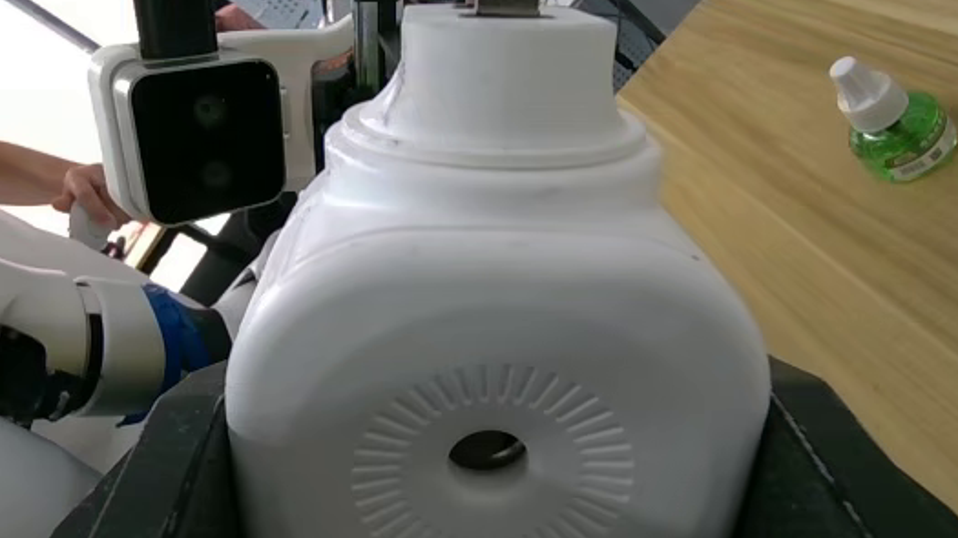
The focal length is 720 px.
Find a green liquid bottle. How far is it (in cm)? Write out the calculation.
Position in the image: (900, 130)
Edge pixels: (840, 105), (948, 158)
Size in the image = sqrt((948 - 840)**2 + (158 - 105)**2) = 120 px
True size ~ 6.2 cm
Distance from the camera = focal length * true size / size in the image = 720 * 6.2 / 120 = 37.2 cm
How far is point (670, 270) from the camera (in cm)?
6.6
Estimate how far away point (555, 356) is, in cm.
6.8
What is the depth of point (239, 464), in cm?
7.6
